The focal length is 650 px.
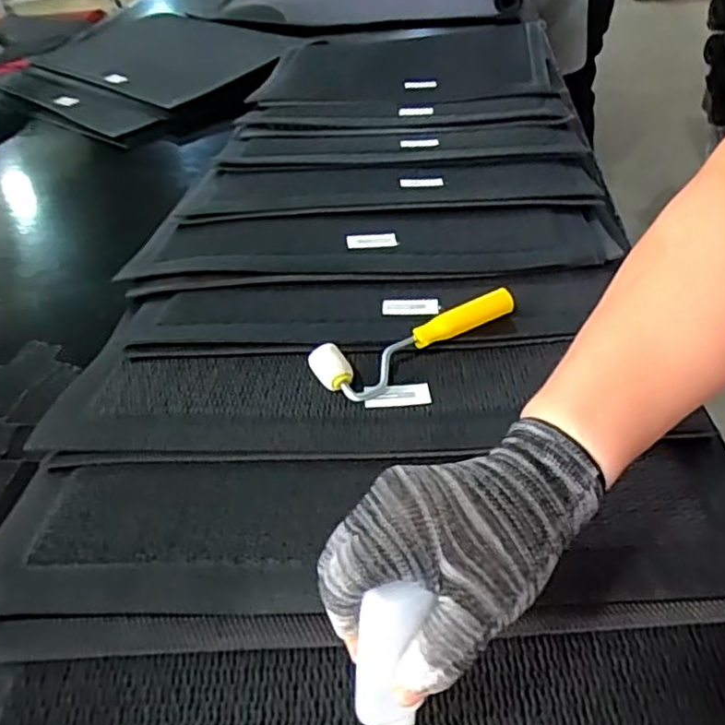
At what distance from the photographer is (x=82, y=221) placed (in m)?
0.926

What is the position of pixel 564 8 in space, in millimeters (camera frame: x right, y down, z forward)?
(534, -938, 1625)

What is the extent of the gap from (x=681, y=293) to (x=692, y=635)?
0.194 metres

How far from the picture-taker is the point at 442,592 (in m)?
0.291

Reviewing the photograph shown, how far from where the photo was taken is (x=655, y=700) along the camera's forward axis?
1.161 ft

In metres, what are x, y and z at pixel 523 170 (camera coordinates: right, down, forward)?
(0.194, -0.232, 0.760)

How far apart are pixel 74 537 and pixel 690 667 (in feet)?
1.215

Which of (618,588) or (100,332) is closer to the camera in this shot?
(618,588)

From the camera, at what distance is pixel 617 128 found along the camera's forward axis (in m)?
2.396

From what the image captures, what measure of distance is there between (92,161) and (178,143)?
0.131 m

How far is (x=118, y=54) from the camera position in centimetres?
120.9

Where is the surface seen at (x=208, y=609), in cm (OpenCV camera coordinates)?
(-8.9, 14.3, 40.0)

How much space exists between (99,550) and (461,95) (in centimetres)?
77.6

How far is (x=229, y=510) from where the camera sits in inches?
17.37

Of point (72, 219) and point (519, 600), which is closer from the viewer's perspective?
point (519, 600)

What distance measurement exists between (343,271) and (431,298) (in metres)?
0.093

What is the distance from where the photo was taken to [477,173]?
757 mm

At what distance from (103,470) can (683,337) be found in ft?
1.268

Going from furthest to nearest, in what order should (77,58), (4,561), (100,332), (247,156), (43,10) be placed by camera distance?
1. (43,10)
2. (77,58)
3. (247,156)
4. (100,332)
5. (4,561)

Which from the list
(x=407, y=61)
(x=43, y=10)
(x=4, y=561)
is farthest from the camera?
(x=43, y=10)

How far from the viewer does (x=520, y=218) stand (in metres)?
0.674

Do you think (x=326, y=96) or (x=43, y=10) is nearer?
(x=326, y=96)

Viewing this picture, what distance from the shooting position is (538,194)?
69.5 centimetres
